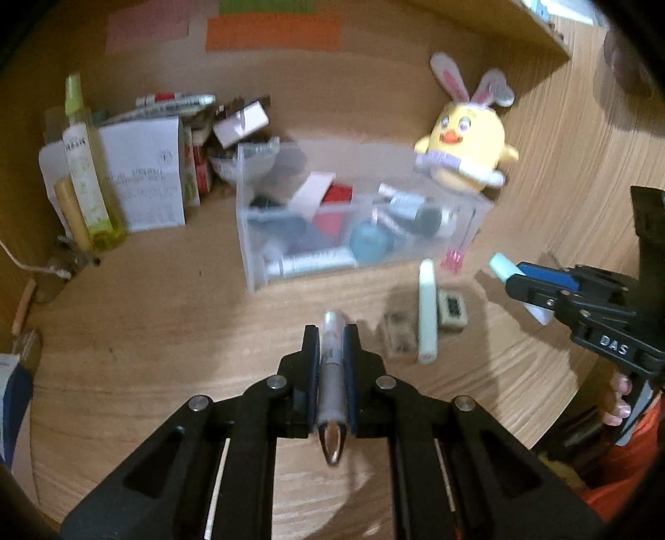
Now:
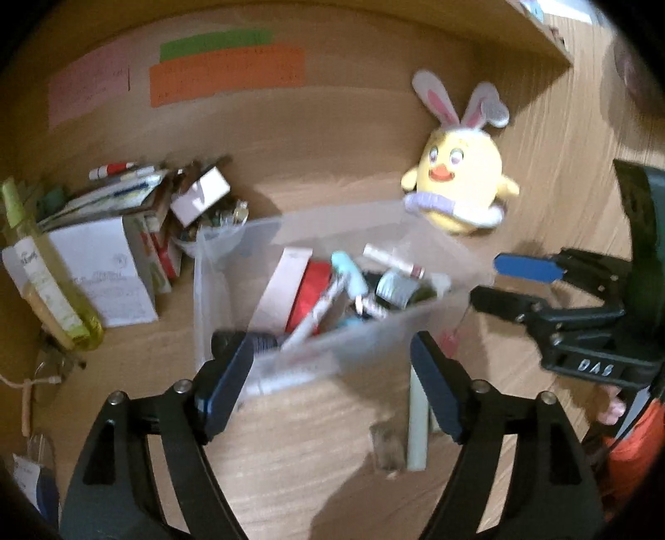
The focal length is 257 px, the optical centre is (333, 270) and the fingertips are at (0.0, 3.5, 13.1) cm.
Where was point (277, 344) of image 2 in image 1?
[306, 228]
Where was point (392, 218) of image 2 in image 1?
[404, 171]
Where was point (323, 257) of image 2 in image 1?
[344, 184]
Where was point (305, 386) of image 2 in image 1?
[322, 275]
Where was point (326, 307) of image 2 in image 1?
[347, 209]
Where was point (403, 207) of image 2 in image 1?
[415, 164]
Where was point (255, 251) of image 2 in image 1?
[281, 181]
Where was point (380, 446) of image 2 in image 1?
[393, 329]
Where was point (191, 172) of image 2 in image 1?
[235, 105]
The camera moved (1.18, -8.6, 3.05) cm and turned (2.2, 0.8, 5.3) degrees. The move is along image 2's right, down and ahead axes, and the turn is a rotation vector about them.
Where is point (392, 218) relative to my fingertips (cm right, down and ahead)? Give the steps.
In image 1: (404, 171)
Lens distortion: too large to triangulate
Depth by eye ≈ 32.7 cm
Right of the camera ≈ 7.8 cm
Down from the camera ≈ -6.8 cm
Offset = (right, down, depth) - fingertips = (7.8, -6.8, 32.7) - (0.0, 3.5, 13.1) = (7.8, -10.3, 19.6) cm
Between the fingers? no
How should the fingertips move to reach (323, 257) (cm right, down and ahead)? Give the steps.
In image 1: (344, 184)
Lens distortion: small
With the camera's turn undone = (344, 184) rotated by (-2.2, -0.8, -5.3) degrees = (333, 194)
Shift in y = 194 - 257 = -63 px
Pixels from centre = 194 - 270 = -76 px
Depth = (focal length * move down - pixels from centre * move ahead) / shift = (257 * (-8.6) - (-76) * 3.05) / (-63) = (-2210.2 - (-231.8)) / (-63) = -1978.4 / (-63) = 31.4 cm
Right of the camera = (x - centre x) * depth / focal length = (323 - 333) * 31.4 / 257 = -1.2 cm
Down from the camera = (y - centre y) * depth / focal length = (257 - 270) * 31.4 / 257 = -1.6 cm
Offset = (right, down, depth) - fingertips = (-1.2, -1.6, 31.4) - (0.0, 3.5, 13.1) = (-1.2, -5.1, 18.3) cm
Between the fingers? no
